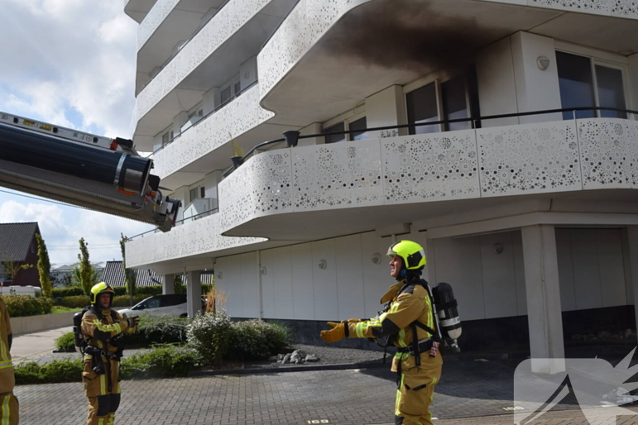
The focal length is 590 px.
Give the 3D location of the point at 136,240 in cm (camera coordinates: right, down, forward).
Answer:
(-850, 129, 2722)

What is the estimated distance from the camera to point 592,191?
33.1 feet

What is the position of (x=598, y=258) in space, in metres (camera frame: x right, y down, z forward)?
(7.07, 1.16, 15.57)

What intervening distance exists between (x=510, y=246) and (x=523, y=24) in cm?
521

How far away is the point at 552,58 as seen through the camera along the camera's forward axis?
11644 mm

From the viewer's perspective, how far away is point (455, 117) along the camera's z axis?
12.7 m

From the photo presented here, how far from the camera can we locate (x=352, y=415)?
8.30 meters

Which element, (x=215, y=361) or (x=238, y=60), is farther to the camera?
(x=238, y=60)

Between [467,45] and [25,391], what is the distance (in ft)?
35.7

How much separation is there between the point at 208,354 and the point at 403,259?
810 centimetres

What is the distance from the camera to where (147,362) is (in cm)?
1199

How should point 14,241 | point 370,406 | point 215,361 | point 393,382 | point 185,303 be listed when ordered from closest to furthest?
point 370,406
point 393,382
point 215,361
point 185,303
point 14,241

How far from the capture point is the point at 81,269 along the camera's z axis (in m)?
36.8

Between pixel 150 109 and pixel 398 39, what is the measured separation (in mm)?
17182

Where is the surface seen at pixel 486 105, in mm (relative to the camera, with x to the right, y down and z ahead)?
(3280, -2112, 11936)

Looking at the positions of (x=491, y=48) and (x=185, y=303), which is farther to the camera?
(x=185, y=303)

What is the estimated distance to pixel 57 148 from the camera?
4.91 metres

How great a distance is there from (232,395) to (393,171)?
15.5 ft

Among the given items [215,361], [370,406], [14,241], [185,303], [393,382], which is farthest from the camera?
[14,241]

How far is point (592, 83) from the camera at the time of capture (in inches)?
494

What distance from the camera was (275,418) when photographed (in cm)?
823

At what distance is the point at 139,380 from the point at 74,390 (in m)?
1.27

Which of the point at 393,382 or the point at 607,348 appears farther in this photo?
the point at 607,348
